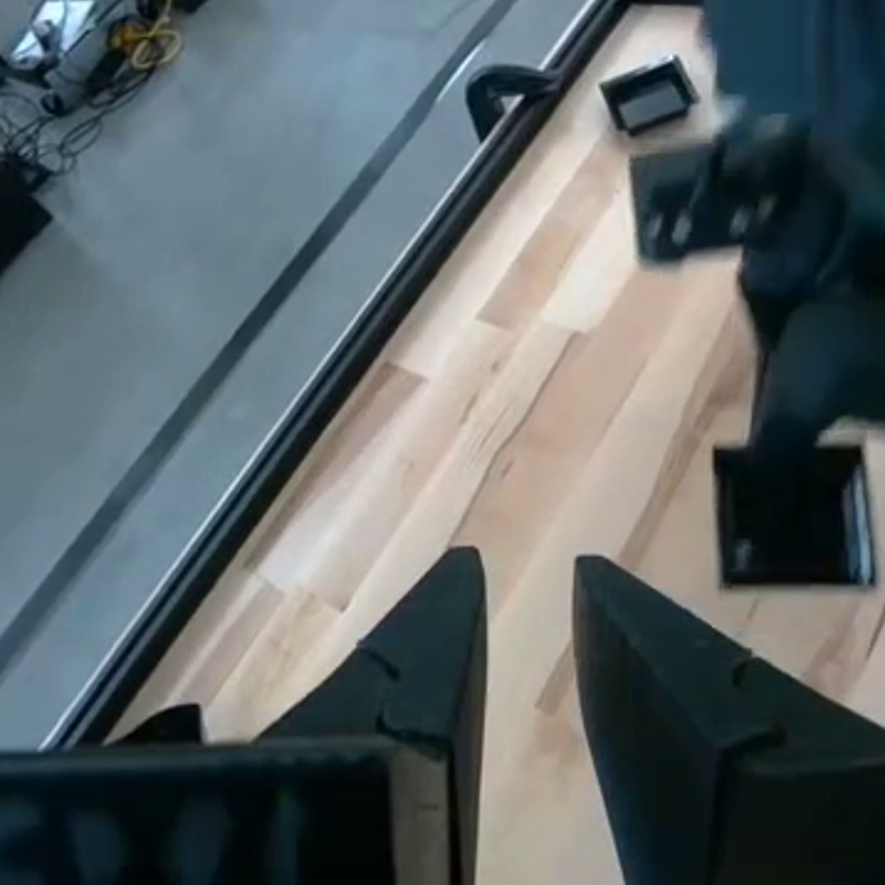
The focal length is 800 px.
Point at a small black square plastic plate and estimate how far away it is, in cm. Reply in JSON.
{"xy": [648, 95], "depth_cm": 60.2}
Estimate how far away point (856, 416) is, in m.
0.228
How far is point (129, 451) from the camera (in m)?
1.912
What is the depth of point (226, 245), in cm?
220.0
